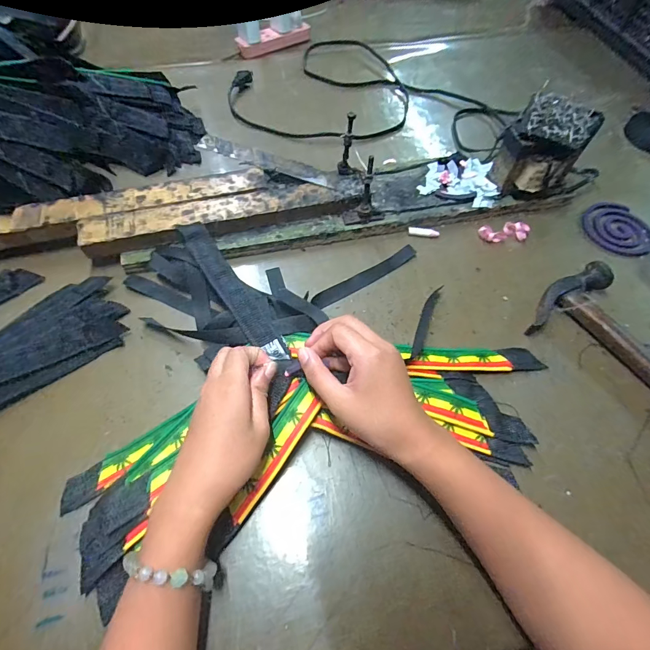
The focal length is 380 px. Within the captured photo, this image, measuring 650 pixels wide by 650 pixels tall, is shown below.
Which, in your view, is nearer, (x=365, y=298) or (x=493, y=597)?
(x=493, y=597)

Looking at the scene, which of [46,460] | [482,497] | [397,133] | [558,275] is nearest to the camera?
[482,497]

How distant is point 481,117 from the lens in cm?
62.3

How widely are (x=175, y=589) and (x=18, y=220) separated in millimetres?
405

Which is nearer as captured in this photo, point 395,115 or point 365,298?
point 365,298

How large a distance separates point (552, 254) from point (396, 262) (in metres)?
0.198

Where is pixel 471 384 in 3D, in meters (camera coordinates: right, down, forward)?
(0.140, 0.057, 0.360)

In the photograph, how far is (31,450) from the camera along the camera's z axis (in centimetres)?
33.0

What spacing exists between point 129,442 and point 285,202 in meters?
0.298

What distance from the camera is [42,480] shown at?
1.040 ft

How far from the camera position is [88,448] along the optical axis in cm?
32.9

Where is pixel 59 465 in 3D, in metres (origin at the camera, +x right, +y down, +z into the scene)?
(-0.228, 0.121, 0.322)

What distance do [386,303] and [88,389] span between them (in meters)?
0.314

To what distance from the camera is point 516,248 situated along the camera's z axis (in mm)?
471

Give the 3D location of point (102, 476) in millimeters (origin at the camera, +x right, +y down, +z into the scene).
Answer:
(-188, 128, 317)

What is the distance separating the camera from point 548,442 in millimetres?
343

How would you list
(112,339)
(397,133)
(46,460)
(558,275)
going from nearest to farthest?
(46,460) < (112,339) < (558,275) < (397,133)

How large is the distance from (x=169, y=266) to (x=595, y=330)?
45.6 centimetres

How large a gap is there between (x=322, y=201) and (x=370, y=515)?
13.07 inches

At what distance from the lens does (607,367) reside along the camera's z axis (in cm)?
38.1

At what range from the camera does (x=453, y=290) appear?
1.405 ft

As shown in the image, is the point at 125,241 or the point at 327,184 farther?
the point at 327,184

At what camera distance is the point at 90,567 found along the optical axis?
0.282 meters
